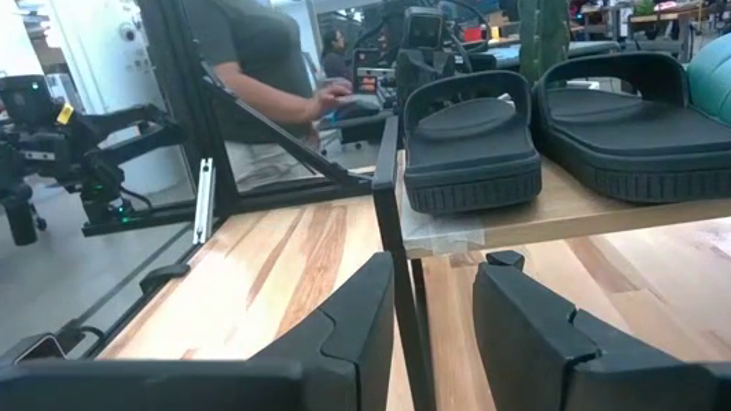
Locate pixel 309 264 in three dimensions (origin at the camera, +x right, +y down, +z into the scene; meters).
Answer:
(-0.068, 0.072, 0.556)

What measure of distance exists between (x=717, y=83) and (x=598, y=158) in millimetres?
92

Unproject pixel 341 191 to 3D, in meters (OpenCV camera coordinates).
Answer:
(-0.040, -0.024, 0.769)

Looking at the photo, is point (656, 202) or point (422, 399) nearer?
point (656, 202)

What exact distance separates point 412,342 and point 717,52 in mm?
247

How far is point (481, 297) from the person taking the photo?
0.305ft

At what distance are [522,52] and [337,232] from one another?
0.358m

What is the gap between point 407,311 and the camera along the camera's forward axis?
0.233 metres

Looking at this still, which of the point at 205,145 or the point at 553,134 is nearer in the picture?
the point at 553,134

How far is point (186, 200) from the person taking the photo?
2.833 feet

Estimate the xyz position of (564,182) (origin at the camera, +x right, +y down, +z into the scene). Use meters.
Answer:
(0.119, -0.014, 0.261)

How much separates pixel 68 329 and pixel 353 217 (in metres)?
0.367

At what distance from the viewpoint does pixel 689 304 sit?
0.351m

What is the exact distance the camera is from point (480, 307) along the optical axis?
0.309ft

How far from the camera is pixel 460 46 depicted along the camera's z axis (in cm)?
56.8

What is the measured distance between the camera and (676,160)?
0.194 metres

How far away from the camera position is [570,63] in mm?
289

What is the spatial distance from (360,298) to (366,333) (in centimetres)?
1.3

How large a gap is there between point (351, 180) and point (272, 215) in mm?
142

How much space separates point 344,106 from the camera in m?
1.113

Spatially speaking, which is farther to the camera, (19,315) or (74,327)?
(19,315)

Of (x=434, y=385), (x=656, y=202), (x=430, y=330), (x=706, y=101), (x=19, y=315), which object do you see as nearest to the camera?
(x=656, y=202)

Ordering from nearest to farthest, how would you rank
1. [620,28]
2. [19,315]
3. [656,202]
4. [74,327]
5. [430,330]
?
[656,202] → [430,330] → [74,327] → [19,315] → [620,28]
